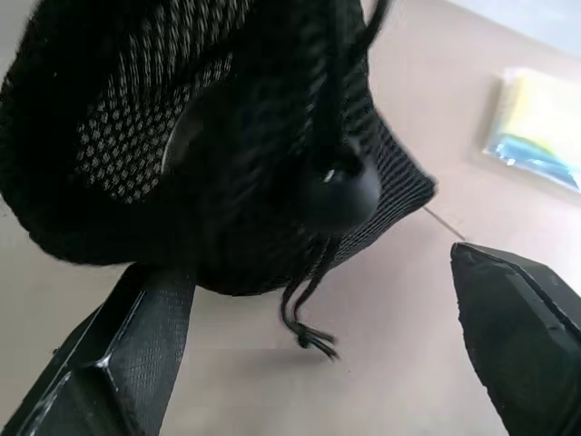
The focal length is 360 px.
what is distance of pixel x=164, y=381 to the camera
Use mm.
Its depth is about 72 mm.
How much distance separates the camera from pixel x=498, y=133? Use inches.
It's roughly 9.6 in from the lens.
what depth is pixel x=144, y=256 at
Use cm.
7.2 cm.
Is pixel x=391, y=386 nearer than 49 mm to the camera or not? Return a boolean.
false
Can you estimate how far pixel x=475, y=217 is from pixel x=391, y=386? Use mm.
Around 106 mm.
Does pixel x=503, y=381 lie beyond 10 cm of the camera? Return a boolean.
false
